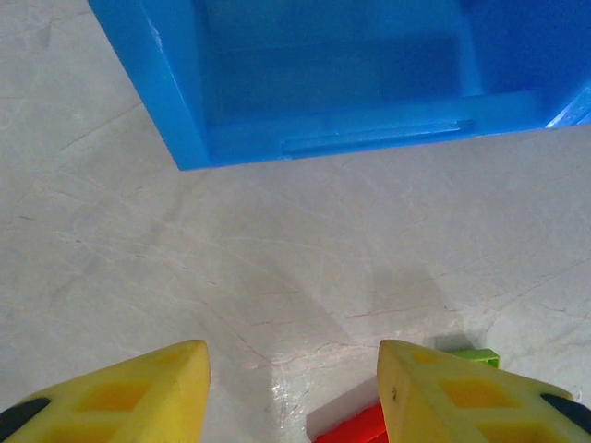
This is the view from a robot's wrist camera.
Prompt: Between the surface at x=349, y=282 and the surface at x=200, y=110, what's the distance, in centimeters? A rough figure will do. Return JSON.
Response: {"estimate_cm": 12}

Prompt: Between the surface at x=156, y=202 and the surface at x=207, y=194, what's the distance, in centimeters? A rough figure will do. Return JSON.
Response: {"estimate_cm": 3}

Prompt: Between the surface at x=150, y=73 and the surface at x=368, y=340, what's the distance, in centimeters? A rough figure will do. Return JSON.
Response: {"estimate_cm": 18}

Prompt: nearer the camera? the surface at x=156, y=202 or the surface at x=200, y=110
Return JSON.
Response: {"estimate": "surface at x=200, y=110"}

